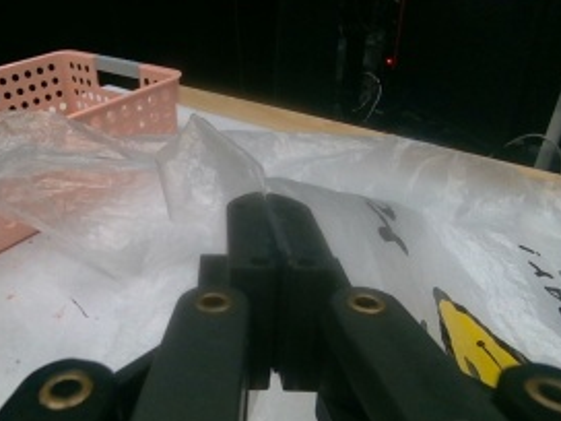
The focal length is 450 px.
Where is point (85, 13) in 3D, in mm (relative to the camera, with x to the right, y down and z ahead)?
(-516, -523, 1139)

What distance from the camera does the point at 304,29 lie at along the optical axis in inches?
61.08

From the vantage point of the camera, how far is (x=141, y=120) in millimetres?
387

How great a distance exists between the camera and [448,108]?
1780mm

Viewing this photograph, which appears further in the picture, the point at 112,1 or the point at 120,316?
the point at 112,1

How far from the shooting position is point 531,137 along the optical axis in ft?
5.176

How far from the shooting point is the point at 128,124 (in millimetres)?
377

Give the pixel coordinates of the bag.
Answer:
[102,197]

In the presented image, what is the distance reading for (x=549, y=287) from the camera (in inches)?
10.50

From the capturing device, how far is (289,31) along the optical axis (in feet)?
4.979

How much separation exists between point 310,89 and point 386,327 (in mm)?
1693

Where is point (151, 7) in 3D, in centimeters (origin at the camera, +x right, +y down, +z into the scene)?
(-37.7, -59.2, 127.6)

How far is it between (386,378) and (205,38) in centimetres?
148.5

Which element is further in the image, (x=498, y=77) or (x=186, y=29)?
(x=498, y=77)

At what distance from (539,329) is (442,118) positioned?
1694mm

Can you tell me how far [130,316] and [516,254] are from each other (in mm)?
236

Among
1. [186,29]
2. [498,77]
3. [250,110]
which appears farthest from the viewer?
[498,77]

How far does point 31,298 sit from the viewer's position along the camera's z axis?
0.276m
